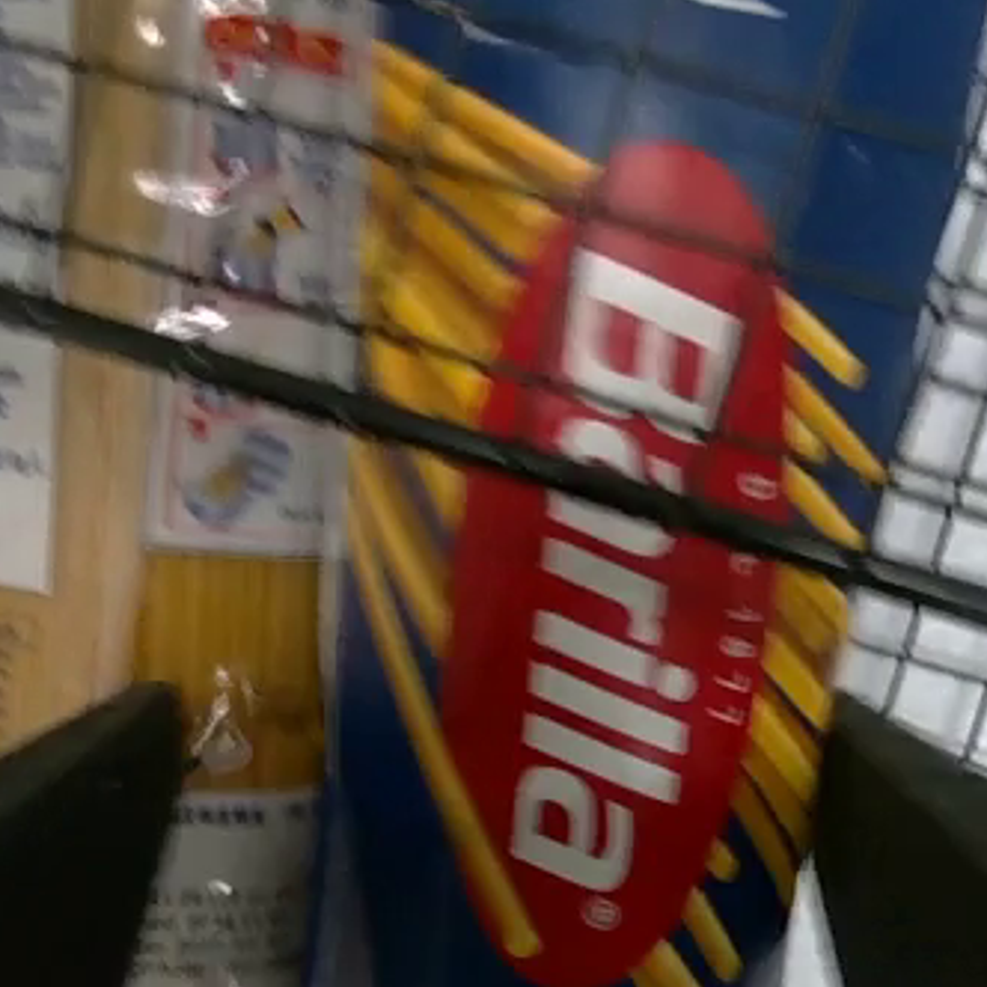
(1) Left or right: which way must the jaws travel to line up with the red logo at (604, 667)?
Solution: right
(2) Sideways adjustment for the blue-labelled spaghetti bag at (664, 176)? I need it in centimetres.
Solution: 2.0 centimeters to the right
(3) What's the approach distance from the fingertips to the blue-labelled spaghetti bag? I need it in centimetres.
Solution: 1.9 centimeters
